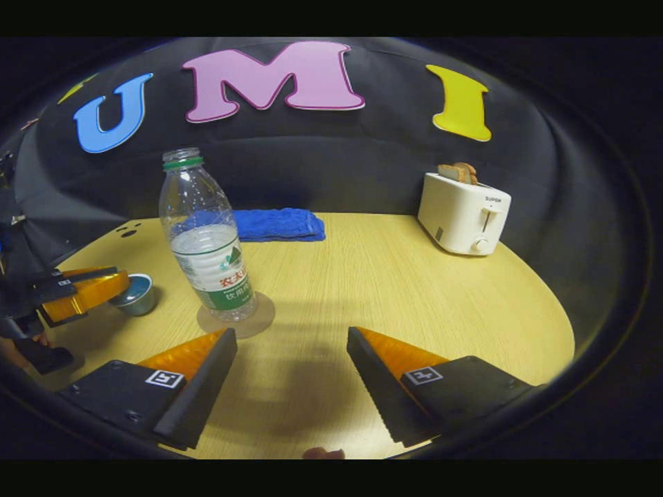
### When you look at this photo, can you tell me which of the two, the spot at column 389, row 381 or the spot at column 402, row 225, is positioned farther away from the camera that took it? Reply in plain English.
The spot at column 402, row 225 sits farther back.

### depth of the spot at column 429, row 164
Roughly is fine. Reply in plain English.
Looks like 18 in.

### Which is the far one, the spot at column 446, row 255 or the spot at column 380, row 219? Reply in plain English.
The spot at column 380, row 219 is farther.

